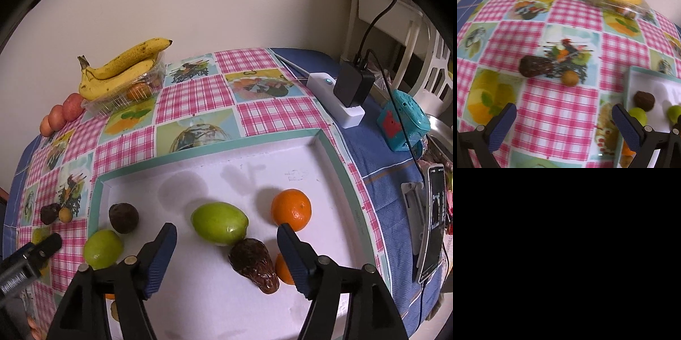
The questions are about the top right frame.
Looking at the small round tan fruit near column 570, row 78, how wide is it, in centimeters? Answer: Roughly 2.8 cm.
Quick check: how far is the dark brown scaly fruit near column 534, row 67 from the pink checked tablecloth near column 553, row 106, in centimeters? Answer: Roughly 6.8 cm.
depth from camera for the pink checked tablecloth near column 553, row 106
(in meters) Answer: Roughly 0.175 m.
